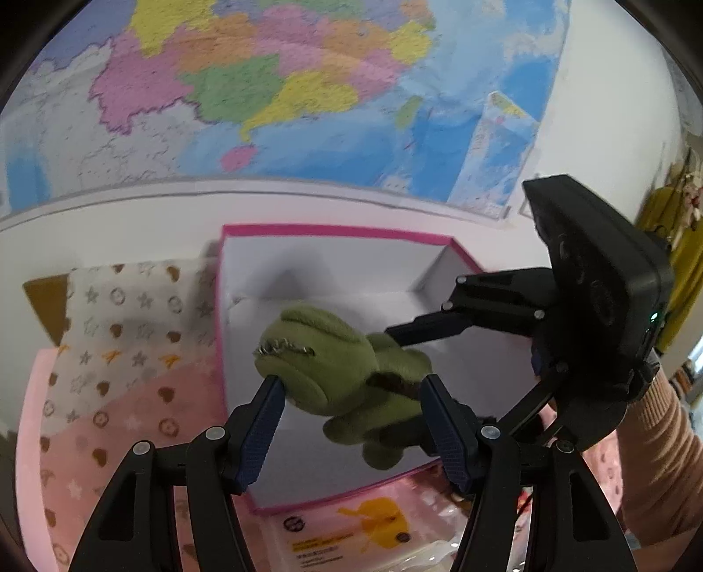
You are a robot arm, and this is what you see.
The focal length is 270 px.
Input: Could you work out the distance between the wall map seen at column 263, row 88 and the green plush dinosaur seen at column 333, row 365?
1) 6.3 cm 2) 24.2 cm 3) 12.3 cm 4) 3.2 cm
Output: 2)
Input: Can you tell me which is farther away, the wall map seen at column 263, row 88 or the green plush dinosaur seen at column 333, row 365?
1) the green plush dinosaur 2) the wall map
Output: 2)
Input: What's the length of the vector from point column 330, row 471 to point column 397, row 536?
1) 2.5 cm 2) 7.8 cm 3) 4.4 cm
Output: 2)
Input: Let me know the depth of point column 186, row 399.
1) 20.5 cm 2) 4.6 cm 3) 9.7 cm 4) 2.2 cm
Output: 1)
